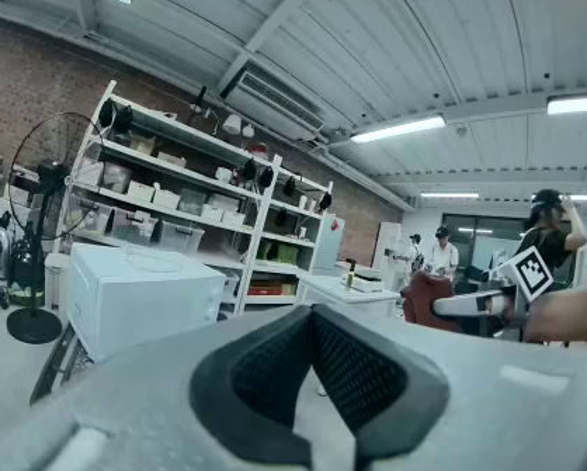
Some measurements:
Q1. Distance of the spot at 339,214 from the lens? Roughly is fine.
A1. 162 inches

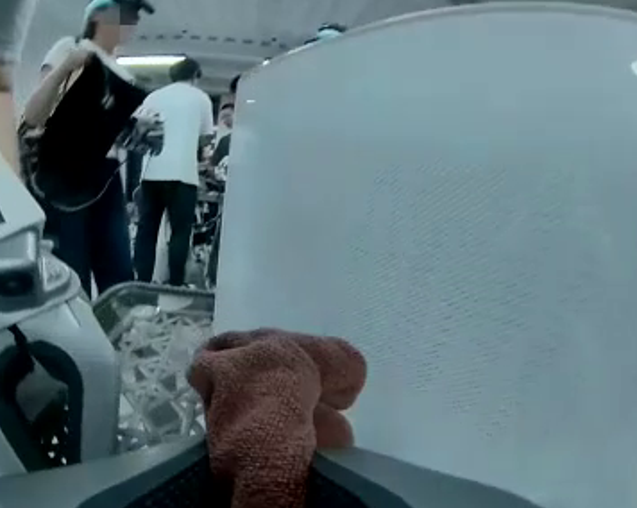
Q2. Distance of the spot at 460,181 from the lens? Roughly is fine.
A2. 4 inches

